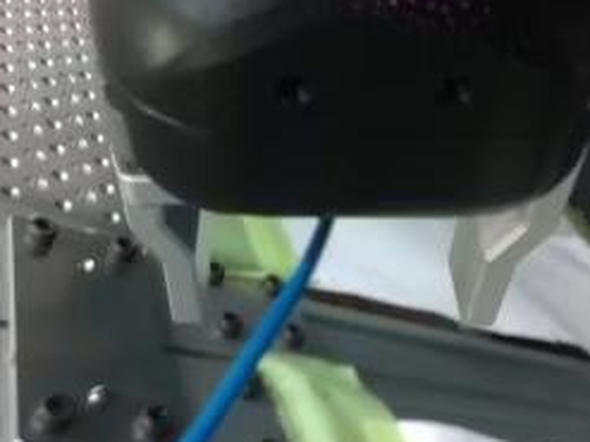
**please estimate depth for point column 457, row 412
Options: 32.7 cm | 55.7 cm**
32.7 cm

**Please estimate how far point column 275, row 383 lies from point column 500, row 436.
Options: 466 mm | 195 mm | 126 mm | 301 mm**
126 mm

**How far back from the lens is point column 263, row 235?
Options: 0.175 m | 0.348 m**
0.348 m

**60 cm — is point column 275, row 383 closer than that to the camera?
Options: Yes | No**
Yes

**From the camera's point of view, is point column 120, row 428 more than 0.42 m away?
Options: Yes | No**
No

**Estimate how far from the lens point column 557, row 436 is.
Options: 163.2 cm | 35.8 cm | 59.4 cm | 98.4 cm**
35.8 cm

